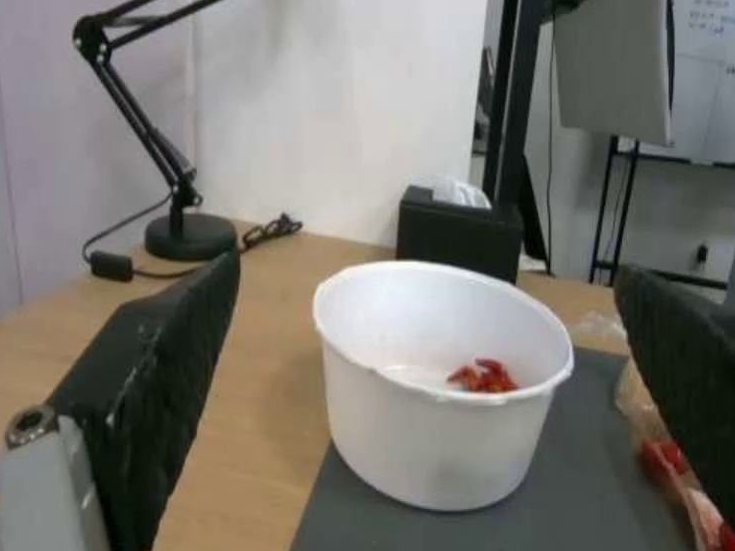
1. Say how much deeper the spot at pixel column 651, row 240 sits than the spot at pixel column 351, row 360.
2277 millimeters
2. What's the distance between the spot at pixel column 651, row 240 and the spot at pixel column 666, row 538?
2673 millimeters
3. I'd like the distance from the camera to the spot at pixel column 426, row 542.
363 millimeters
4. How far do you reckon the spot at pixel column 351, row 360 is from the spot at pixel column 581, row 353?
388 millimeters
